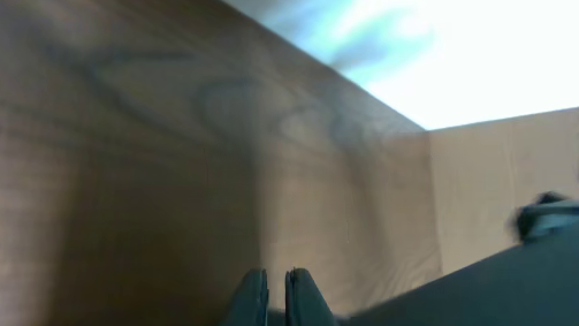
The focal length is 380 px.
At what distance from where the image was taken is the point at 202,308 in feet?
0.930

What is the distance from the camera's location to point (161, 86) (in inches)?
10.81

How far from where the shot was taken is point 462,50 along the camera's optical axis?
0.503 meters

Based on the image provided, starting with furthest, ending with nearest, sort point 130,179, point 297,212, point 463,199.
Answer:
1. point 463,199
2. point 297,212
3. point 130,179

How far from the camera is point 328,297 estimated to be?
0.452m

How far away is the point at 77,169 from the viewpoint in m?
0.215

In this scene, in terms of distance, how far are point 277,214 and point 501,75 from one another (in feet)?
1.508

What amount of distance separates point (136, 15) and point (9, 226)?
0.161 metres

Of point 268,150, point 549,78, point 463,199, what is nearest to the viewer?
point 268,150

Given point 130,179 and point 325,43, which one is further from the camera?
point 325,43

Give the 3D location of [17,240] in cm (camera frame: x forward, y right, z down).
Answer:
(18.5, -13.8, 3.9)

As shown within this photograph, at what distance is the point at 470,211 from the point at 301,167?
628 mm

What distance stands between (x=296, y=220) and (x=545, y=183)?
2.266 ft

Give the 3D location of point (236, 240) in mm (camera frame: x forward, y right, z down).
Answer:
(326, -46, 67)

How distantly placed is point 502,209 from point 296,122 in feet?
2.164

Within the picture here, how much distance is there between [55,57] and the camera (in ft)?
0.691

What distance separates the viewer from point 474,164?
35.19 inches

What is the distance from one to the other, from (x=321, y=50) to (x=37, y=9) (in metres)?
0.330

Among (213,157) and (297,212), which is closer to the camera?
(213,157)

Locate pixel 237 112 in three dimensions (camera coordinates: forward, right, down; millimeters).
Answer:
(347, -49, -47)

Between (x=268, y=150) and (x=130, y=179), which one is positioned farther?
(x=268, y=150)

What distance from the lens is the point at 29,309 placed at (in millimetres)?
187

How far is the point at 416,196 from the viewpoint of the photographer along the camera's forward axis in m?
0.832
